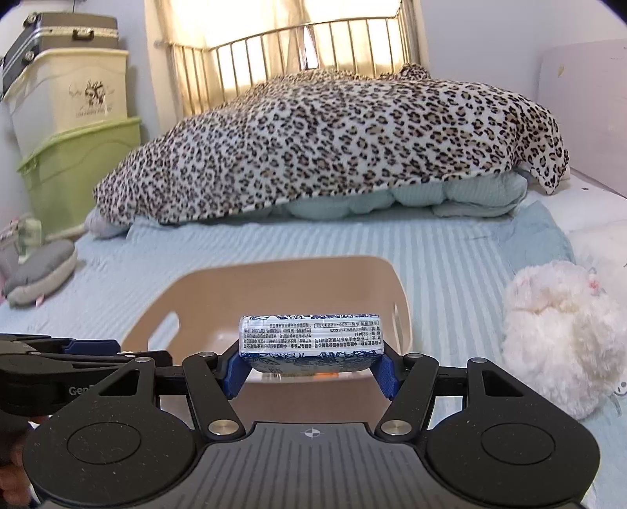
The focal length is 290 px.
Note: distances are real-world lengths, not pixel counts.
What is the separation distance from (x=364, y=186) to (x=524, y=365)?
0.556 metres

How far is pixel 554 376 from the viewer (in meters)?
0.198

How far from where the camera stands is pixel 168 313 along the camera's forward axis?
354 mm

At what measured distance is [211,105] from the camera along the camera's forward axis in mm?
1743

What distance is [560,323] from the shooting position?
22.8 centimetres

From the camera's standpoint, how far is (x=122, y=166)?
2.811ft

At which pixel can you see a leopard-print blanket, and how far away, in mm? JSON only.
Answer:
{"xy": [333, 145], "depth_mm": 649}

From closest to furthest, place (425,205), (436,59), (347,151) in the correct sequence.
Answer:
(347,151)
(425,205)
(436,59)

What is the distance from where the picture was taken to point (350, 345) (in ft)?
0.351

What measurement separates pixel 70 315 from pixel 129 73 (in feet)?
4.847

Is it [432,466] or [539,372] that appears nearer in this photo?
[432,466]

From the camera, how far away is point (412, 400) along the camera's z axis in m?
0.068

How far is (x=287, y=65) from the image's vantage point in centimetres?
159.6

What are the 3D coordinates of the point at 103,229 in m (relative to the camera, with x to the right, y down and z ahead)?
(-0.787, -0.170, 0.887)

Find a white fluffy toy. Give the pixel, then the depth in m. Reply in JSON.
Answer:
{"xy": [556, 332], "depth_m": 0.223}

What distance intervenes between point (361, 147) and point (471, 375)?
0.650 m

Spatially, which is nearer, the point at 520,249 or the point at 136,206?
the point at 520,249

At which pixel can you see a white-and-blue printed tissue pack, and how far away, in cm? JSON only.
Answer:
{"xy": [310, 340], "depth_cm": 10.9}

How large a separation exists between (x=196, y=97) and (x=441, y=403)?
2063mm

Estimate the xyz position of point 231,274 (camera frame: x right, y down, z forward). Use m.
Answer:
(-0.112, -0.001, 0.394)
